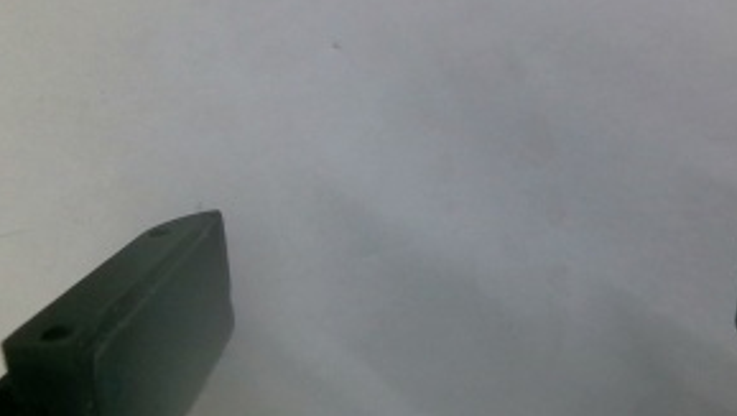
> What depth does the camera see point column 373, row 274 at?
Approximately 5.2 inches.
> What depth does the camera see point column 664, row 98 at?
Approximately 5.4 inches.
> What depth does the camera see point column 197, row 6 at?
Approximately 6.6 inches.
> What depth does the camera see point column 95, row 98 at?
Approximately 6.3 inches.
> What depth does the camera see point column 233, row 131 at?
Approximately 6.0 inches.
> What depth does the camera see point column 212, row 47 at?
Approximately 6.4 inches.
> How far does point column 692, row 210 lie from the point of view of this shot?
Roughly 5.0 inches from the viewpoint.
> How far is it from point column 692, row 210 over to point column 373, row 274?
I get 3.1 inches.
